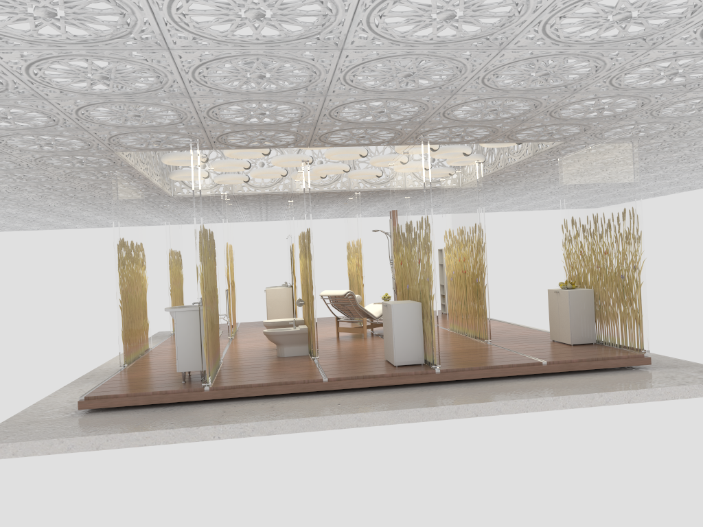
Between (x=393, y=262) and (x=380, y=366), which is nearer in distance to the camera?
(x=380, y=366)

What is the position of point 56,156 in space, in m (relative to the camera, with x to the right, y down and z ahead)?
(-3.78, -1.38, 7.80)

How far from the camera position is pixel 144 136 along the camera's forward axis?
7005 millimetres

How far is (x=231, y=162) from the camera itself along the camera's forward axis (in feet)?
34.0

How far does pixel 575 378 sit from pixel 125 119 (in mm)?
5523

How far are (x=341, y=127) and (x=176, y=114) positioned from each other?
73.6 inches

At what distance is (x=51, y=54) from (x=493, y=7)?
120 inches

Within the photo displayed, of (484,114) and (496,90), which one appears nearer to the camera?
(496,90)

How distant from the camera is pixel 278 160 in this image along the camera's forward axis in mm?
10221

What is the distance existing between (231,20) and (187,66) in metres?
0.93

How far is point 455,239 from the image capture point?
9773mm

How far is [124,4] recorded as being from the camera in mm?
3553

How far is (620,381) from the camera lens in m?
6.44

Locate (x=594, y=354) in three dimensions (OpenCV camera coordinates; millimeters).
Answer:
(2884, 1081, 7235)

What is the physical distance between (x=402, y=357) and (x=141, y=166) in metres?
5.22

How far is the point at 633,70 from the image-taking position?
211 inches

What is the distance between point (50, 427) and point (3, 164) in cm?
426

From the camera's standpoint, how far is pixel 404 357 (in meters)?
7.06

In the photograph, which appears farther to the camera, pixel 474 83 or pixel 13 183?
pixel 13 183

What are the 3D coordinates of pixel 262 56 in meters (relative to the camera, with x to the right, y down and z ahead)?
(-0.66, -1.54, 4.54)

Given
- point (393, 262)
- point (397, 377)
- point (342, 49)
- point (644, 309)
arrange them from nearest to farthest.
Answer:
point (342, 49), point (397, 377), point (644, 309), point (393, 262)

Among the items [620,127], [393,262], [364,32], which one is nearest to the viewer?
[364,32]

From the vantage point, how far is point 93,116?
19.7 feet
